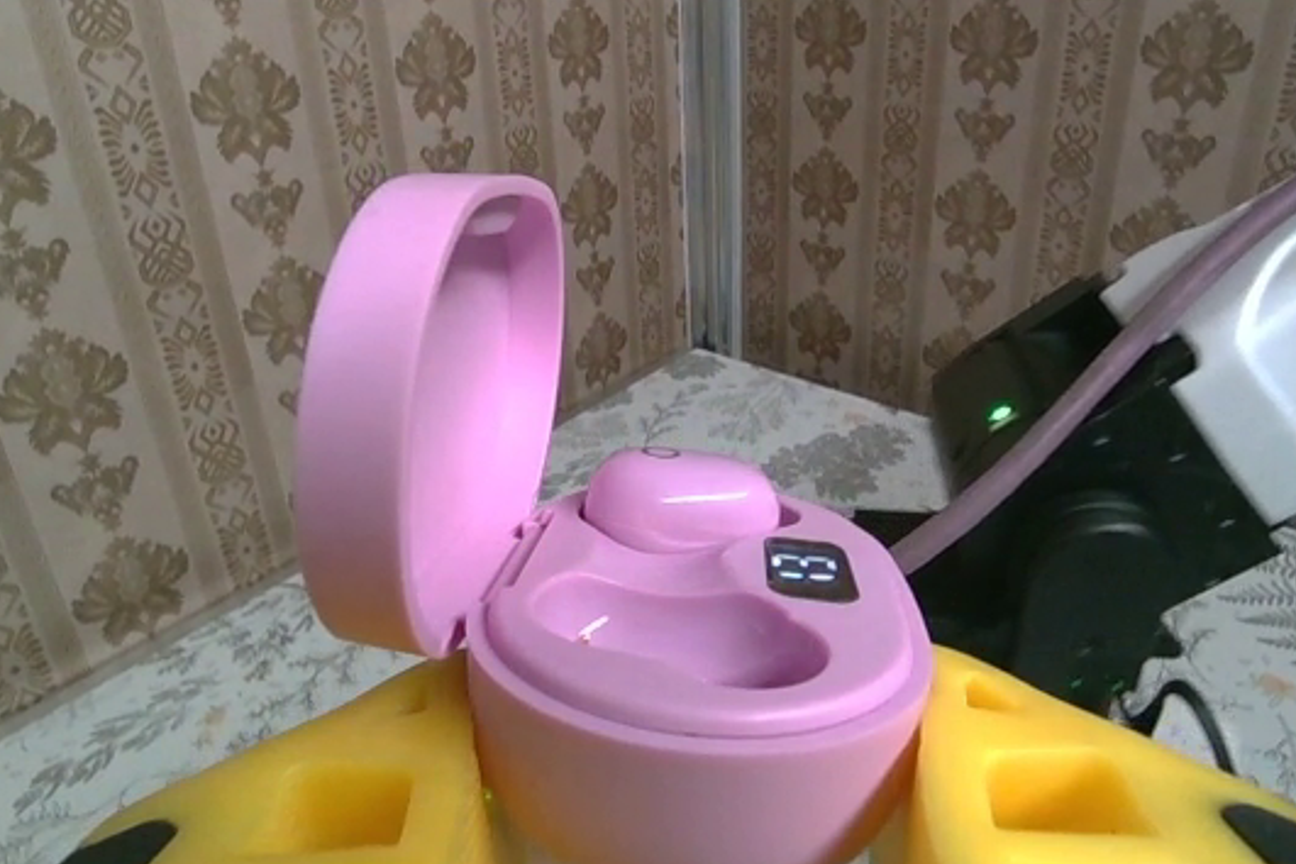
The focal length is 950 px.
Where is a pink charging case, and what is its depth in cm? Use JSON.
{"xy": [699, 650], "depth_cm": 8.3}
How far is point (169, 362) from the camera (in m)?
0.569
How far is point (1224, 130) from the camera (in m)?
0.637
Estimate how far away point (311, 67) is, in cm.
59.3
